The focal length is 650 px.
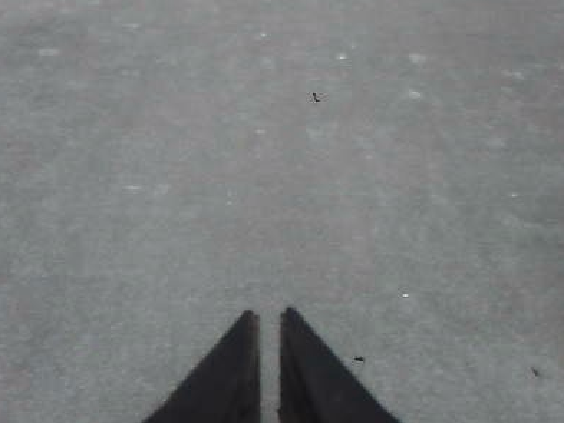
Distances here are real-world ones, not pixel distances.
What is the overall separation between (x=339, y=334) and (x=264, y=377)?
0.040 m

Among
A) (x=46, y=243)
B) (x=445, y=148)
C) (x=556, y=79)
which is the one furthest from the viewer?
(x=556, y=79)

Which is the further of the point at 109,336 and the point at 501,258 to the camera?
the point at 501,258

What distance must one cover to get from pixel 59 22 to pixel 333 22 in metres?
0.251

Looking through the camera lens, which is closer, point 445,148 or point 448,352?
point 448,352

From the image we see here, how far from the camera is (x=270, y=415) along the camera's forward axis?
252mm

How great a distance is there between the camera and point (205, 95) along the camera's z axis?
469 millimetres

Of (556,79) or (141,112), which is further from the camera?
(556,79)

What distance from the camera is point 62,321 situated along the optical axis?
0.927ft

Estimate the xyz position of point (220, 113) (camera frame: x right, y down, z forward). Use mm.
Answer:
(-43, -68, 447)

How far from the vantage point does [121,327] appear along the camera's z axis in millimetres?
282

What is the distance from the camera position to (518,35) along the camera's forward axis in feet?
1.998

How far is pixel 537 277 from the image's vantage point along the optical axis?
32.6 cm

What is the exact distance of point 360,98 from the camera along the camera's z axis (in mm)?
480

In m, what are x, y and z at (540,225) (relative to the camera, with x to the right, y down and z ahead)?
(0.141, 0.008, 0.361)

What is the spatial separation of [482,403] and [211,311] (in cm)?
11.8

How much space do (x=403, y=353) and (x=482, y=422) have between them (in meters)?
0.041

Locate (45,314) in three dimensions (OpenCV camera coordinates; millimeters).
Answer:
(-103, 45, 285)

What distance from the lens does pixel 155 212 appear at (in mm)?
349

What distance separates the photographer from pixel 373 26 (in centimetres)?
60.6

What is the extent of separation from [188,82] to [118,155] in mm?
114

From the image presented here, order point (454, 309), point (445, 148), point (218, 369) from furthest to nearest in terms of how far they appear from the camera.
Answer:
point (445, 148) > point (454, 309) > point (218, 369)

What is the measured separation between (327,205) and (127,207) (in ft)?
0.363
